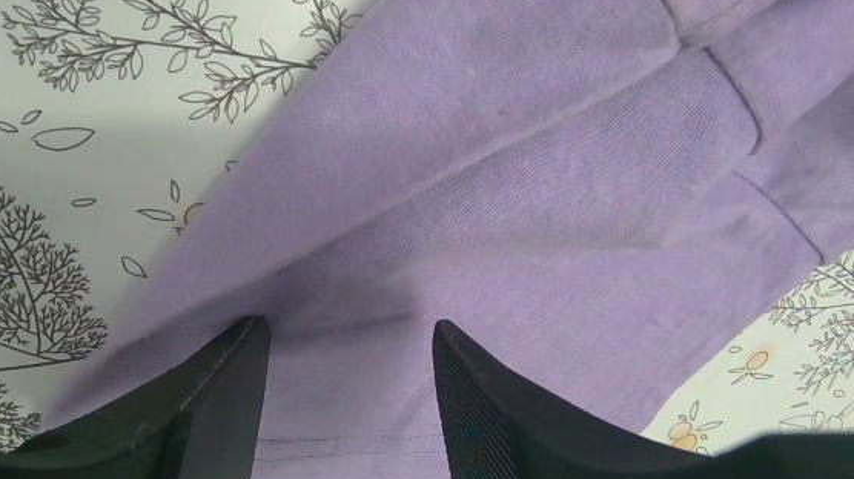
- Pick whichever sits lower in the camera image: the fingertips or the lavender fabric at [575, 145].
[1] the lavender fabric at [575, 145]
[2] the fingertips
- 2
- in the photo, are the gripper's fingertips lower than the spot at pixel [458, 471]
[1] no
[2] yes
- 1
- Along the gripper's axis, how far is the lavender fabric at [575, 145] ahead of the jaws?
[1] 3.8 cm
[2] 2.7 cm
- 2
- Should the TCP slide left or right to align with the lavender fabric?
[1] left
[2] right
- 2
